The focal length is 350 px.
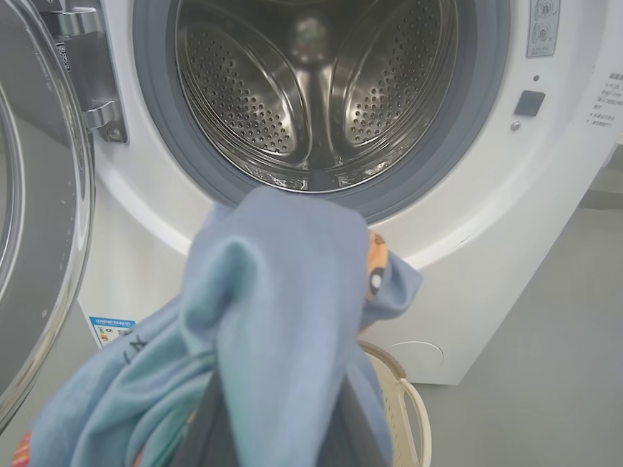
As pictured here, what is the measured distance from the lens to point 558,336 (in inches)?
28.01

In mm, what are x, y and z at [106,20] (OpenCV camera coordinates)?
(-160, -167, 260)

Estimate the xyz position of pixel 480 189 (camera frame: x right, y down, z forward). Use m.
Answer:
(0.172, -0.044, 0.373)

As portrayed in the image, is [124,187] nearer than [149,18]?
No

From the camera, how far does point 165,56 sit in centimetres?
28.2

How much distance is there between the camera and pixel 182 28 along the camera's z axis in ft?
0.914

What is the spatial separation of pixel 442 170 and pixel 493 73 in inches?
3.74

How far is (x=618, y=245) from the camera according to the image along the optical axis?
103.3cm

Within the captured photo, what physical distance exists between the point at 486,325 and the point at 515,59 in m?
0.326

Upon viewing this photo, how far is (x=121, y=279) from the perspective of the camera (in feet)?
1.341

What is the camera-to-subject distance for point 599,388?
618mm

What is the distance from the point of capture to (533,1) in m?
0.276

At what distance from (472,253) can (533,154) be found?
119 millimetres

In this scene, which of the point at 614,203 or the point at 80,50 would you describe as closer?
the point at 80,50

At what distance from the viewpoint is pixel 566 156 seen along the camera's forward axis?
0.339 meters

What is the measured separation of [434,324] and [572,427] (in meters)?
0.309

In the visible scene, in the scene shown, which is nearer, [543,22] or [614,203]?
[543,22]
